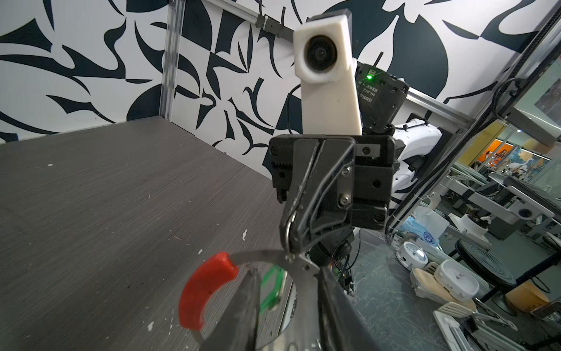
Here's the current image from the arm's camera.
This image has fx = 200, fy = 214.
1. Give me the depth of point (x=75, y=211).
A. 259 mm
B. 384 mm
B
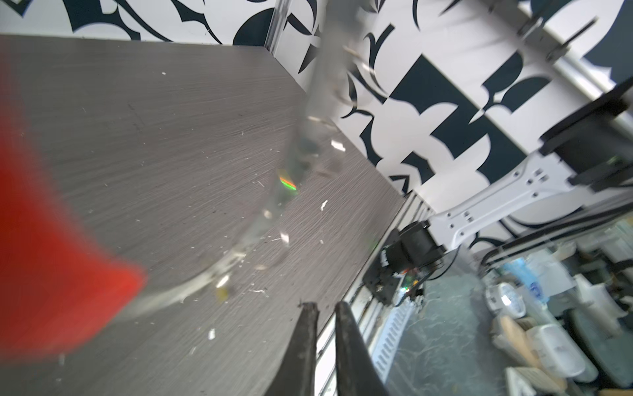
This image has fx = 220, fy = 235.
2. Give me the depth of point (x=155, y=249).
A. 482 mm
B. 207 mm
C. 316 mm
C
